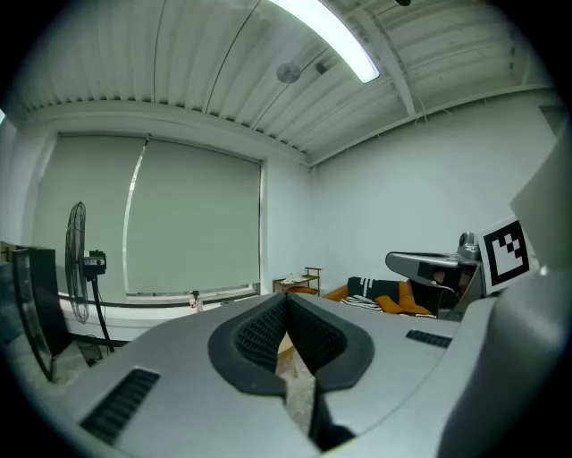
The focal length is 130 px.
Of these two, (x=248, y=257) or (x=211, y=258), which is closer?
(x=211, y=258)

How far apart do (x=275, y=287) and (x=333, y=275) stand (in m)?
1.069

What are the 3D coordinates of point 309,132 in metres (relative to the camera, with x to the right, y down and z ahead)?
(0.406, -1.601, 2.082)

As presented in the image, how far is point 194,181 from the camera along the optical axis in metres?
1.635

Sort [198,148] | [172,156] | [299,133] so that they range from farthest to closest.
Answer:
[299,133] → [198,148] → [172,156]

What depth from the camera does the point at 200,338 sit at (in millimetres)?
49

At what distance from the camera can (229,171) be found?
196.3 centimetres

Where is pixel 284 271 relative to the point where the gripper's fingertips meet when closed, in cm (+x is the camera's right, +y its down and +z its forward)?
(-3.5, 69.9, 200.9)

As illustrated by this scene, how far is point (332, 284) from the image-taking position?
2.294m

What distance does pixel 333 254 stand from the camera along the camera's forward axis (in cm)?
234.3

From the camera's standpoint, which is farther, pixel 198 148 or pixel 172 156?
pixel 198 148

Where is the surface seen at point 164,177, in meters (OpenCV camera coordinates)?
(-1.614, -0.625, 1.379)

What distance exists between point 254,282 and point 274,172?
1857 mm

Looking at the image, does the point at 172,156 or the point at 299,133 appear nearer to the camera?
the point at 172,156

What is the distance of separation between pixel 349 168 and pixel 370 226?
1.104 meters

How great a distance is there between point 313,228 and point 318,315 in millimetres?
2638

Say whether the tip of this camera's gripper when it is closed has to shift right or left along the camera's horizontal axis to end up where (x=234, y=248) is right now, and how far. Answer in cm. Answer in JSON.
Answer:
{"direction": "left", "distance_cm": 76.4}

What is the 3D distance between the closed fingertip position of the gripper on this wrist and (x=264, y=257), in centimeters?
199.0

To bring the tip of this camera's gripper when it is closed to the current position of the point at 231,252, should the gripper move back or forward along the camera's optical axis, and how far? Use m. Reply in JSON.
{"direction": "forward", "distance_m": 1.752}

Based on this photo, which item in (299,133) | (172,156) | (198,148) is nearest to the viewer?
(172,156)

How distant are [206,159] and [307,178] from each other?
6.260ft

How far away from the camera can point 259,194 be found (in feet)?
7.404

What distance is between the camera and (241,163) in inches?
82.98

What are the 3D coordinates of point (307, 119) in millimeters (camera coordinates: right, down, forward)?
(335, -1642, 1790)

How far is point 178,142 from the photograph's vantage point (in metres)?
1.488

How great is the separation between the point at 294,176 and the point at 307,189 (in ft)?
1.225

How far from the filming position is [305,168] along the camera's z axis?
108.91 inches
